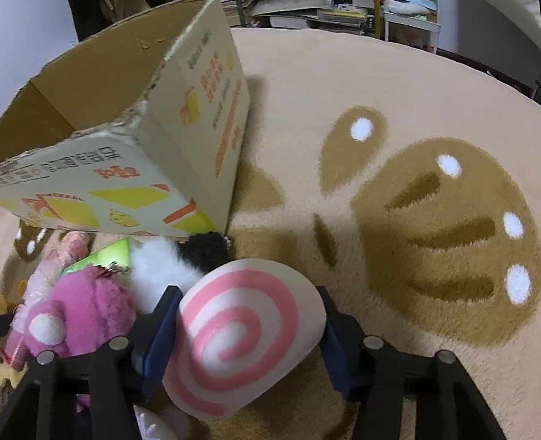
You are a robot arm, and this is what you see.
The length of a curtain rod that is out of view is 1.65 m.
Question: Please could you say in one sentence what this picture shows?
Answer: A black gripper reaches around a pink-and-white swirled item beside a group of soft toys and an open cardboard box on patterned fabric.

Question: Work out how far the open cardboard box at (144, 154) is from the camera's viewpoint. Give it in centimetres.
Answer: 8.9 cm.

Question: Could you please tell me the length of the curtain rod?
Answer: The curtain rod is 1.65 m long.

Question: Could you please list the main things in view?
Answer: Open box, plush toys, pink-and-white swirled item, patterned beige fabric, black gripper

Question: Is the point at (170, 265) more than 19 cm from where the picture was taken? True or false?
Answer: False.

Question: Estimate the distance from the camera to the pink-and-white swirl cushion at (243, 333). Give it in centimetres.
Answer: 9.0 cm.

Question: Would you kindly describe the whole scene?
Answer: A black gripper is at a rounded pink-and-white swirled item on a beige fabric surface with brown and white patterns. To the left are several colourful soft toys, including a pinkish-purple one, with an open cardboard box behind them. Some furniture or equipment is partly visible in the background at the top.

